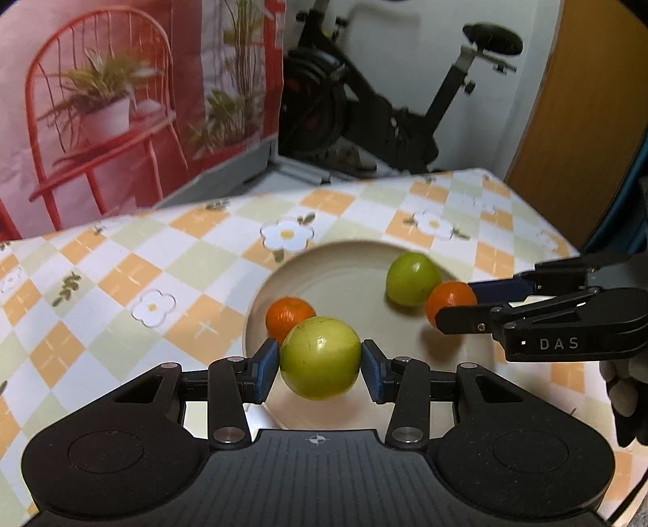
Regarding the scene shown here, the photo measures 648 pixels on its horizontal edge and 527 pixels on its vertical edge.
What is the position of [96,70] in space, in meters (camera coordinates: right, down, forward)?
(-0.489, -0.451, 0.415)

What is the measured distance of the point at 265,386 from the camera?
0.109m

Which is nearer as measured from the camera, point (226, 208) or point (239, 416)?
point (239, 416)

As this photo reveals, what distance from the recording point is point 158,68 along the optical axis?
1.840ft

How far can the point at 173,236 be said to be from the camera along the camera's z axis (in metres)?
0.310

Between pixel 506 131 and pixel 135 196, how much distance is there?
56.12 inches

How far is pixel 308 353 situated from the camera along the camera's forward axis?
0.137 m

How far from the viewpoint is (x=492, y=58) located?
0.687m

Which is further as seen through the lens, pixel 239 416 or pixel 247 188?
pixel 247 188

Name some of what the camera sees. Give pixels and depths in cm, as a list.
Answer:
- green apple [320, 357]: 13.5 cm
- exercise bike [384, 109]: 91.1 cm
- beige plate [344, 267]: 27.7 cm

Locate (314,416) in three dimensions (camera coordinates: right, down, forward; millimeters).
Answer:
(-3, 97, 192)

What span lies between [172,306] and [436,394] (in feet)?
0.758

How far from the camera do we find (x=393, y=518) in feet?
0.121

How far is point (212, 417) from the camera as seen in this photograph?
0.067 metres

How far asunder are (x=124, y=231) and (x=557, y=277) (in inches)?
17.08

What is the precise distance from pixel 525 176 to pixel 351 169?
0.832 m

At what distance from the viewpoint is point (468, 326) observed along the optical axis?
176mm

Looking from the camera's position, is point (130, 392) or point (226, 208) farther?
point (226, 208)
